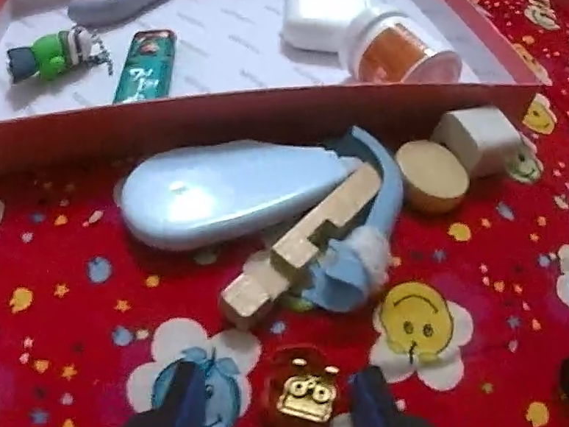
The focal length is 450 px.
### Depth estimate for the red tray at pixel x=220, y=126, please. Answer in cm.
About 16.1 cm

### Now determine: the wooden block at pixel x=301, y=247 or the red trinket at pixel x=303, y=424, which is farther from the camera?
The wooden block

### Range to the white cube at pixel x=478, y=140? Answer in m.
About 0.160 m

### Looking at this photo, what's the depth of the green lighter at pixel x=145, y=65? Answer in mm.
About 186 mm

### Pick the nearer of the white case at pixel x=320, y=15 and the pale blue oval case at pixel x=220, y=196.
The pale blue oval case

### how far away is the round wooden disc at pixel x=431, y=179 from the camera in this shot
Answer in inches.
About 6.4 in

